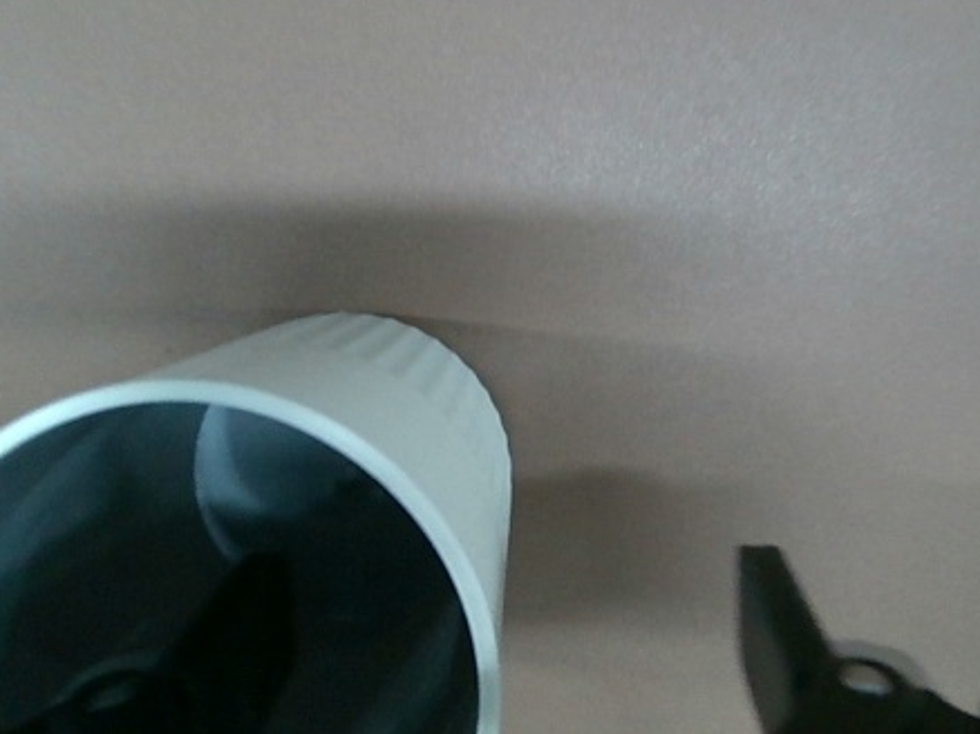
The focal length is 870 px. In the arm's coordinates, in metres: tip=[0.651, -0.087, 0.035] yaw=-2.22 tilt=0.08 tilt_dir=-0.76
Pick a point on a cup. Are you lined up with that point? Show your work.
Cup: pixel (421, 412)
Going straight down, the gripper lands at: (514, 573)
Gap right in the image ~ -0.015 m
Gap up in the image ~ 0.034 m
Image right, in the arm's axes = (cos(yaw), sin(yaw)) = (cos(-2.22), sin(-2.22)) = (-0.605, -0.797)
Image up, in the arm's axes = (-sin(yaw), cos(yaw)) = (0.797, -0.605)
Move = gap right * image right + gap up * image up = -0.015 * (-0.605, -0.797) + 0.034 * (0.797, -0.605) = (0.036, -0.009) m
New position = tip + move = (0.651, -0.087) + (0.036, -0.009) = (0.687, -0.096) m
Distance to move = sqrt(0.036**2 + (-0.009)**2) = 0.037 m
Lined up (within 0.02 m)? 0.037 >= 0.02, so no
